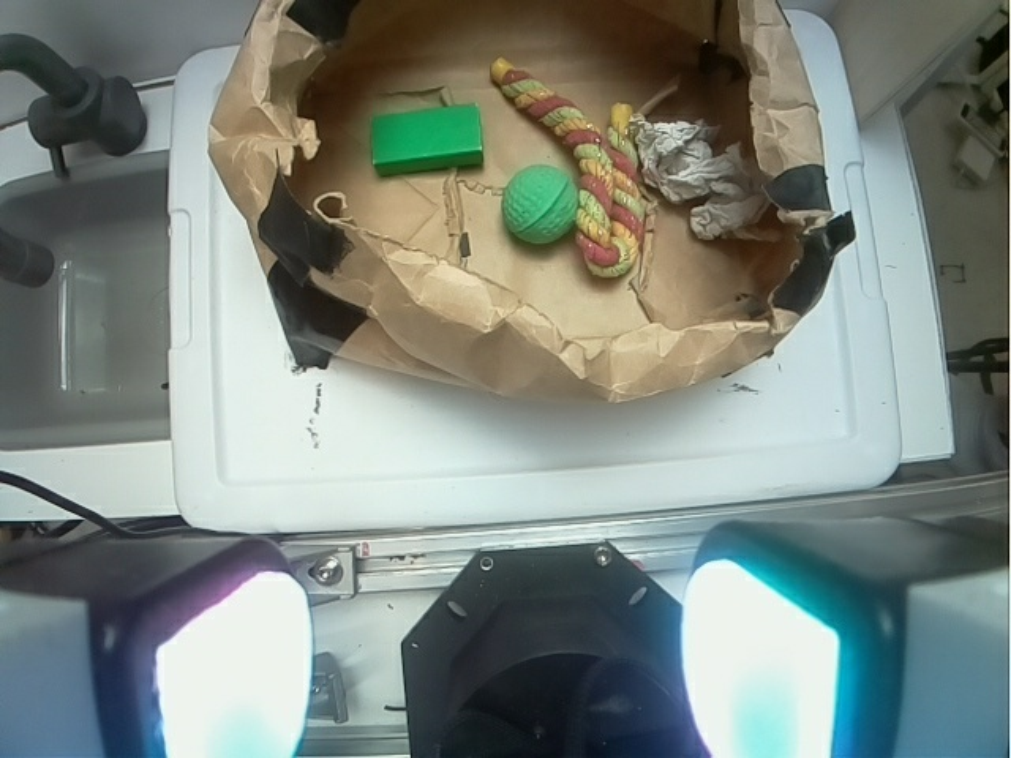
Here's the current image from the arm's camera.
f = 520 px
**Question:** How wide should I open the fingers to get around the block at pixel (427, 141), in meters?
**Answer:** 0.035 meters

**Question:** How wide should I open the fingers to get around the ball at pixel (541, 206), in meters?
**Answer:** 0.039 meters

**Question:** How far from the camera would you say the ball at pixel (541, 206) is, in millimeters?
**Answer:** 264 millimeters

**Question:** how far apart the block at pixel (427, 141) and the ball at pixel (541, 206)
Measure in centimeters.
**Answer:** 7.9 centimeters

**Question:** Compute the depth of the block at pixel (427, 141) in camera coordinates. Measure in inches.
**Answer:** 11.3 inches

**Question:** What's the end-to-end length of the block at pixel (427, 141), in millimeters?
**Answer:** 63 millimeters

